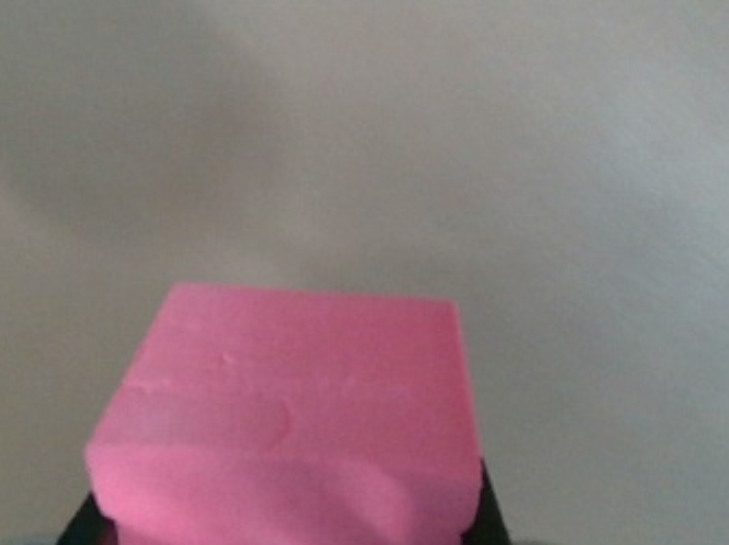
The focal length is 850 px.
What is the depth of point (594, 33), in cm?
26.3
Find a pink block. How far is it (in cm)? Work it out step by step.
Location: (284, 450)
Opposite edges: (99, 501), (476, 501)
Span in pixels = 476 - 99 = 377 px
True span ≈ 5.9 cm
Distance from the camera = focal length * true span / span in pixels = 850 * 5.9 / 377 = 13.3 cm
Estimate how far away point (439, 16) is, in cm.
26.1
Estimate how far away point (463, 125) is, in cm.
27.2
